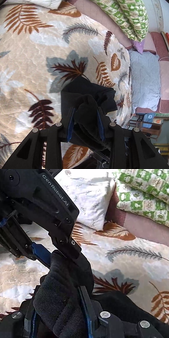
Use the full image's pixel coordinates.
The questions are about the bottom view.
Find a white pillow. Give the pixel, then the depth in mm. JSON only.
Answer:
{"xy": [89, 202], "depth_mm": 477}

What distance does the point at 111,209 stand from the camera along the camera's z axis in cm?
57.0

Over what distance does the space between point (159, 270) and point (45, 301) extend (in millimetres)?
376

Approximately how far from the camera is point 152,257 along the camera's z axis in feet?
1.374

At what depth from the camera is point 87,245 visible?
0.404 meters

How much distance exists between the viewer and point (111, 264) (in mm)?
353

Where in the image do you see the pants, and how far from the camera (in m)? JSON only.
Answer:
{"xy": [62, 300], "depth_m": 0.098}

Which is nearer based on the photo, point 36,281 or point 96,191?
point 36,281

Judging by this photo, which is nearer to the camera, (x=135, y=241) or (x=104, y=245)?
(x=104, y=245)

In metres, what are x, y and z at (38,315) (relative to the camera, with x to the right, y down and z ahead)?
(-0.032, 0.046, 0.089)

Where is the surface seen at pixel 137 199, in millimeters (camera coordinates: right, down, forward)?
(209, -202, 459)

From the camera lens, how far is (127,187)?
0.479m

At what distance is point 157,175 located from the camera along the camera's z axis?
0.347 meters

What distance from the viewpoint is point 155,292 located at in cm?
29.3

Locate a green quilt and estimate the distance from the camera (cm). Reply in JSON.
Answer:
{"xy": [166, 194], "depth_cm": 36.7}

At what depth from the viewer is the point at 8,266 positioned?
0.872ft

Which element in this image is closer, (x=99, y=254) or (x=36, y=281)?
(x=36, y=281)

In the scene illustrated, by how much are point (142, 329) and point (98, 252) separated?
1.043ft

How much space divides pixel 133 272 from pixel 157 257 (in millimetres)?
157

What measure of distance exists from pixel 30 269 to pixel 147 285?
28.2 centimetres
